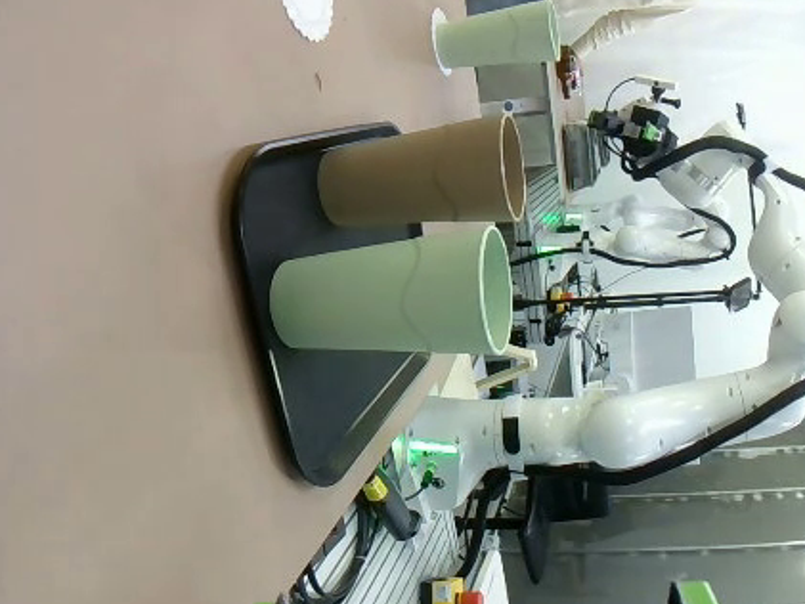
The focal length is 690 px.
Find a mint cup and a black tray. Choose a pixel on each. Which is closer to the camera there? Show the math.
Mint cup: pixel (435, 291), depth ≈ 41.6 cm
Black tray: pixel (333, 396), depth ≈ 59.7 cm
Depths: 41.6 < 59.7
Closer to the camera: mint cup
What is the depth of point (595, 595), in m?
3.884
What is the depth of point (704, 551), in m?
4.008
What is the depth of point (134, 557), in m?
0.325
